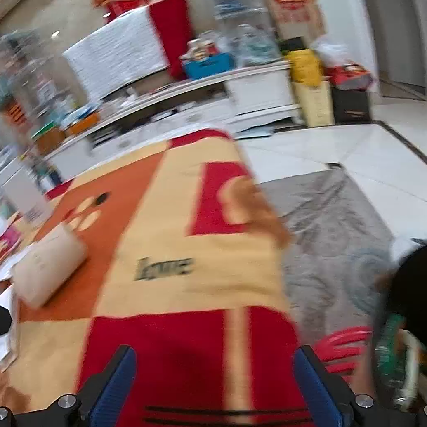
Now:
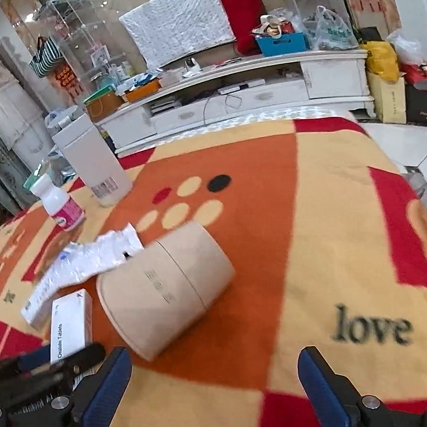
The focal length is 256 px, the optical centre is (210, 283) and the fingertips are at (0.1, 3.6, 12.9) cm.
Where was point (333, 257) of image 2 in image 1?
[152, 230]
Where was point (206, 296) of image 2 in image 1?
[65, 266]
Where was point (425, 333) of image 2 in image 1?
[205, 264]
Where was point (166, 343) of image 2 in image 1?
[44, 301]
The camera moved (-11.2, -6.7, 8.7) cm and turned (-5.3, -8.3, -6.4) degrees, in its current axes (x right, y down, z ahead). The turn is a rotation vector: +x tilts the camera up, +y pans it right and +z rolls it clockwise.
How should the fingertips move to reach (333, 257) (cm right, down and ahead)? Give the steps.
Match in image 1: (152, 230)
Lens distortion: too large to triangulate
Depth ≈ 17.9 cm
Right of the camera ≈ 9.4 cm
Down from the camera ≈ -2.0 cm
From the fingertips = (right, down, depth) − fingertips = (9.4, -2.0, 17.9) − (0.1, 3.6, 12.9) = (9.3, -5.6, 5.0) cm
Between the fingers? no
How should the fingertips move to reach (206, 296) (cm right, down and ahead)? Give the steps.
Match in image 1: (65, 266)
Lens distortion: too large to triangulate
Depth ≈ 17.4 cm
Right of the camera = (x − centre x) × depth ÷ focal length = (206 − 210) × 17.4 ÷ 256 = -0.3 cm
Down from the camera = (y − centre y) × depth ÷ focal length = (296 − 283) × 17.4 ÷ 256 = 0.9 cm
From the fingertips = (right, down, depth) − fingertips = (-0.3, 0.9, 17.4) − (0.1, 3.6, 12.9) = (-0.4, -2.7, 4.5) cm
Between the fingers? no
